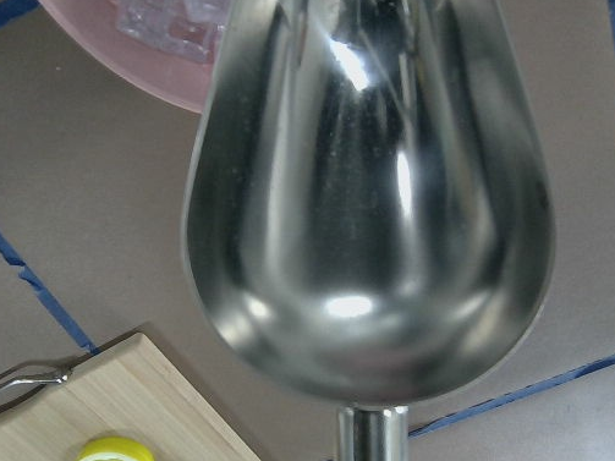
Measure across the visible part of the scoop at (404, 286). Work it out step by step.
Real size ≈ 7.0 cm
Endpoints: (196, 286), (544, 286)
Size in pixels = 544 − 196 = 348 px
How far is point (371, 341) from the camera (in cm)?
9.9
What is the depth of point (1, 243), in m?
0.362
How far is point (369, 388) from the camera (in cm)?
10.5
